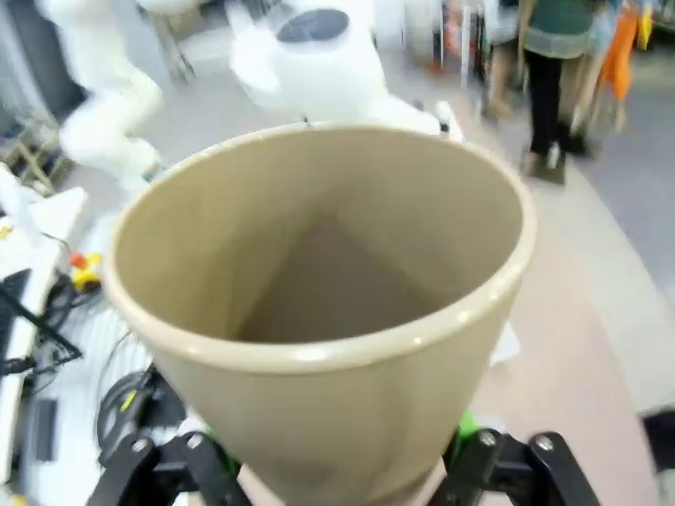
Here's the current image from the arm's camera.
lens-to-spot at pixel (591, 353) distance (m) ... 0.43
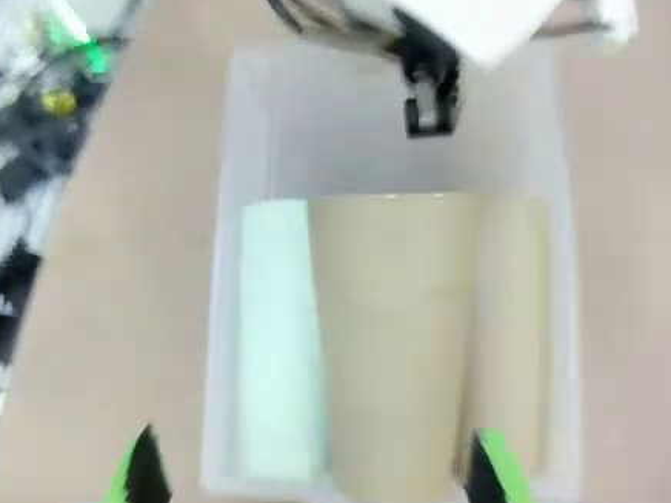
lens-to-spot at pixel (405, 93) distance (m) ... 0.46
